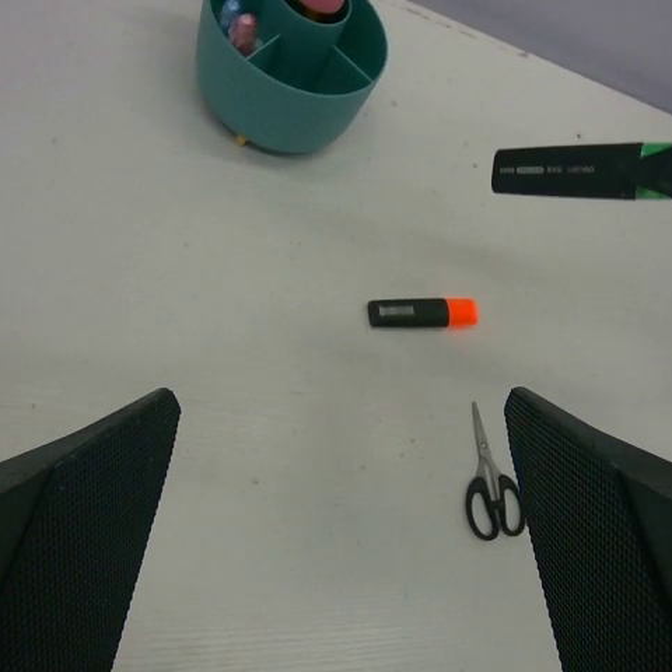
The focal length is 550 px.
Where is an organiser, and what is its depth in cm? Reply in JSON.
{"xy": [290, 97], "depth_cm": 40.8}
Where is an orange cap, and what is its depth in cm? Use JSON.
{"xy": [461, 308], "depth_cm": 49.9}
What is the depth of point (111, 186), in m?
0.418
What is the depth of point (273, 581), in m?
0.378
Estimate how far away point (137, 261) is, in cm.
40.9
